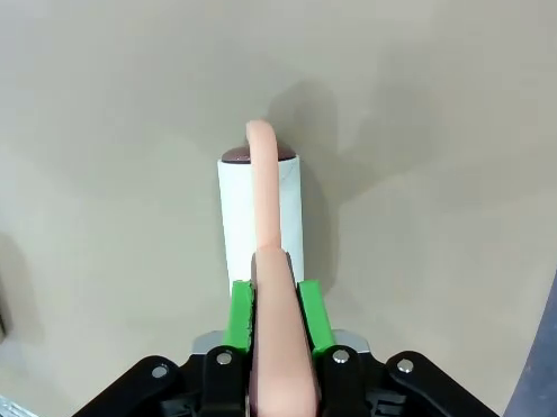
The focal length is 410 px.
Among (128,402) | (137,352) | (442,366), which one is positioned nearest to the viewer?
(128,402)

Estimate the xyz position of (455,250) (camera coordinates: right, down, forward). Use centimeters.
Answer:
(10.6, 2.5, 23.0)

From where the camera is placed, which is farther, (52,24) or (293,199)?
(52,24)

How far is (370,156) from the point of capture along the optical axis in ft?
0.75

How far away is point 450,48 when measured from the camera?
0.656 ft

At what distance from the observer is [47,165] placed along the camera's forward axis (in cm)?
30.0

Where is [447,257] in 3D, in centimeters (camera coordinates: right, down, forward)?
(10.2, 3.0, 23.3)

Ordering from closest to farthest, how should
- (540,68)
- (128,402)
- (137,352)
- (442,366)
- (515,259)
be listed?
(128,402) < (540,68) < (515,259) < (442,366) < (137,352)

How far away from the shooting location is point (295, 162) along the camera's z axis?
0.698 ft

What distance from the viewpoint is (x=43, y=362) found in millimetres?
382

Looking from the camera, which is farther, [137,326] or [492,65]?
[137,326]

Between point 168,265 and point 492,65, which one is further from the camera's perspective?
point 168,265

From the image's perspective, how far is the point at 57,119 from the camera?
0.28 m

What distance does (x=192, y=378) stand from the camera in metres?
0.11

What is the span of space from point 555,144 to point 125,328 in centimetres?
34.5

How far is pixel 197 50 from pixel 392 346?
0.23 metres

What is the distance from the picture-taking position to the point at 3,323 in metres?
0.39

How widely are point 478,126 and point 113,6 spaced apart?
0.820 feet

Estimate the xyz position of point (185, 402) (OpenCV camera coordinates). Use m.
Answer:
(-0.027, 0.056, 0.106)

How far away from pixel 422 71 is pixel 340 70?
4.6 centimetres

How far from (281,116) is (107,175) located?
0.459 ft

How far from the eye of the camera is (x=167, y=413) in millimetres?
104

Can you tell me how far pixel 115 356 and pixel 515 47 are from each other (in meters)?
0.39
